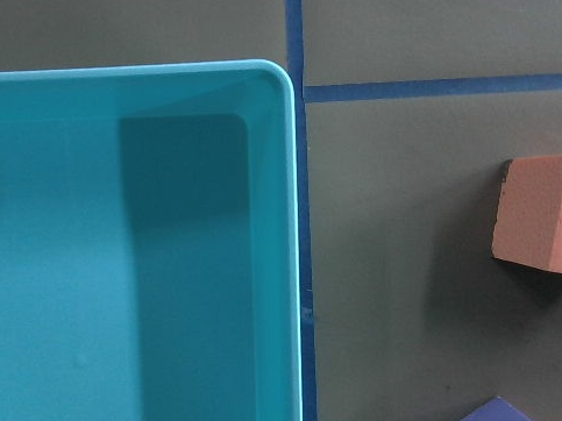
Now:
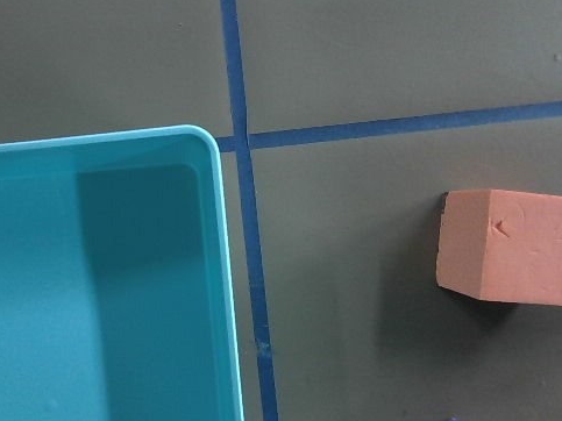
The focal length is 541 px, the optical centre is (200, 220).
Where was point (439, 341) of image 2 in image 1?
[489, 315]
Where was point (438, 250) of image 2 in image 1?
[495, 220]
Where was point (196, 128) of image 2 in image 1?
[270, 63]
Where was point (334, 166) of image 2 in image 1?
[393, 126]
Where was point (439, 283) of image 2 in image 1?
[495, 254]
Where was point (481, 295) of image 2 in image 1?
[549, 267]
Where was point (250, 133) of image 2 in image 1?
[306, 85]
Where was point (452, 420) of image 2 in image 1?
[497, 398]
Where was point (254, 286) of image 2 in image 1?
[299, 249]
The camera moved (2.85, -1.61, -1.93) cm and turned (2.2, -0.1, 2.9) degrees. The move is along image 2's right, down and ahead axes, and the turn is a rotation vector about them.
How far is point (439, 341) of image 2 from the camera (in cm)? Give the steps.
In image 1: (489, 315)
Lens distortion: small
Without the rotation = (489, 315) rotated by (-2.2, 0.1, -2.9) degrees = (497, 322)
Shift in x = 497 - 439 = 58 px
Pixels from centre = 497 - 200 = 297 px
Depth = (focal length × move right - pixels from centre × move ahead) / shift = (541 × 2.85 - 297 × (-1.93)) / 58 = (1541.85 - (-573.21)) / 58 = 2115.06 / 58 = 36.5 cm
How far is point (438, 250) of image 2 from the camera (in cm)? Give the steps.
In image 1: (495, 220)
Lens distortion: small
Without the rotation = (495, 220) rotated by (-2.2, 0.1, -2.9) degrees = (496, 226)
Shift in x = 496 - 438 = 58 px
Pixels from centre = 496 - 200 = 296 px
Depth = (focal length × move right - pixels from centre × move ahead) / shift = (541 × 2.85 - 296 × (-1.93)) / 58 = (1541.85 - (-571.28)) / 58 = 2113.13 / 58 = 36.4 cm
